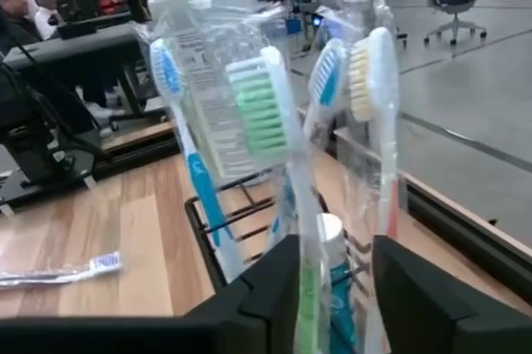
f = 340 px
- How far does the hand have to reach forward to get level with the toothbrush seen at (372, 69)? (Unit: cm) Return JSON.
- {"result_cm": 3.0}
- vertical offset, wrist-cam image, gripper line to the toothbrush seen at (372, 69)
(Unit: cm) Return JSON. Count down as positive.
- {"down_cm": -5.3}
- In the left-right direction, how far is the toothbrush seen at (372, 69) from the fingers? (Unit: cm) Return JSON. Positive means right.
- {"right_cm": 1.3}
